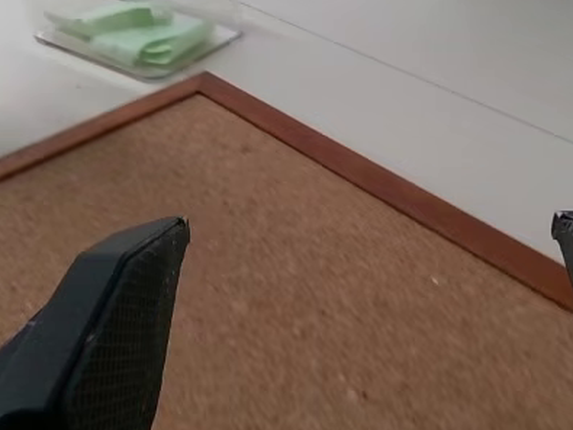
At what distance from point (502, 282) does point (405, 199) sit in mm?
57

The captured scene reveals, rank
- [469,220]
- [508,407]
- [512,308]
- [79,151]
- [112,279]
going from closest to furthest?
[112,279] < [508,407] < [512,308] < [469,220] < [79,151]

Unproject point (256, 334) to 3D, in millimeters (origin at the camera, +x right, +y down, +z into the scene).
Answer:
(-10, 42, 203)

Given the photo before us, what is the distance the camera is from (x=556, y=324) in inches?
7.79

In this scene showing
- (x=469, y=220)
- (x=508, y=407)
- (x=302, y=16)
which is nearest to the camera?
(x=508, y=407)

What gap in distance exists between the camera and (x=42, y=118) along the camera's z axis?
13.16 inches

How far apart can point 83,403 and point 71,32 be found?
39.0 cm

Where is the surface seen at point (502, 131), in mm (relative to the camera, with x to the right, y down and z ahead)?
(121, -47, 311)

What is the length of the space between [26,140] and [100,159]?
5.8 cm

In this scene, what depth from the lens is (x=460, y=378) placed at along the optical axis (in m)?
0.185

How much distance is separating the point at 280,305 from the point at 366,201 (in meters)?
0.069

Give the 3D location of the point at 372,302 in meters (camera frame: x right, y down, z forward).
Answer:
(0.032, 0.032, 0.210)

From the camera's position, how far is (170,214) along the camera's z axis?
0.254m

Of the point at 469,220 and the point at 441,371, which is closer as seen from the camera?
the point at 441,371

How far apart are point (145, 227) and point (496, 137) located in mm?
257

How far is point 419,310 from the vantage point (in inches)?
8.14

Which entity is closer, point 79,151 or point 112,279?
point 112,279

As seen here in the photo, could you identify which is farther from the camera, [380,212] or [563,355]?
[380,212]

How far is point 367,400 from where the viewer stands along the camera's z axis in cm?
18.1

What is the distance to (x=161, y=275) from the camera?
91 mm

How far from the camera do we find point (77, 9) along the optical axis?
1.269ft

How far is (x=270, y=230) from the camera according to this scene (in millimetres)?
243

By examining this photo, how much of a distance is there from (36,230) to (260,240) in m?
0.097
